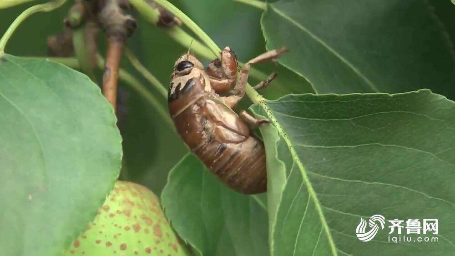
<question>What's the z-distance of the brown exoskeleton from the camera? (in centimetres) A rough figure will do.</question>
<answer>18 centimetres</answer>
